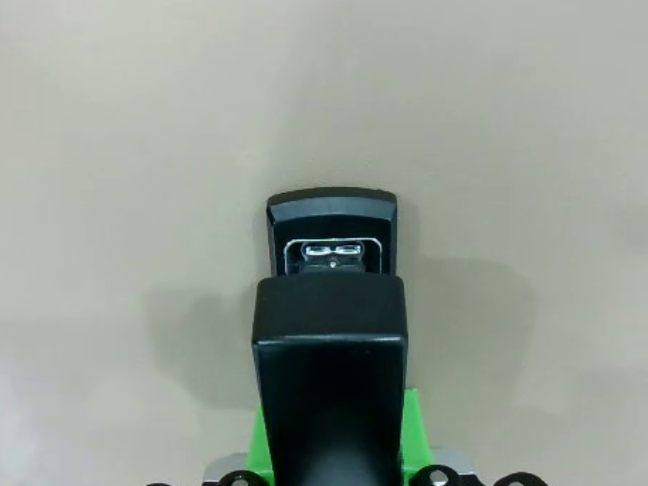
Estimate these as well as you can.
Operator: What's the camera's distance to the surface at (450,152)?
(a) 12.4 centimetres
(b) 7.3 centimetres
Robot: a
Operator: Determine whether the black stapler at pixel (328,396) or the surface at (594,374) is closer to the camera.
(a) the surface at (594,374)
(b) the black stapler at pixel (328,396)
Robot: b
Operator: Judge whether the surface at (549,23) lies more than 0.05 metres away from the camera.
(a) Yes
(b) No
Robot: a
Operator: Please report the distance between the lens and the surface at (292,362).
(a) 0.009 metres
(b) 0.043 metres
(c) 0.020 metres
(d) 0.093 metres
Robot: d
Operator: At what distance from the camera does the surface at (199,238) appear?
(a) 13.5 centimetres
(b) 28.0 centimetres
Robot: a
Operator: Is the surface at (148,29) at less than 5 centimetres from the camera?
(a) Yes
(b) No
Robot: b
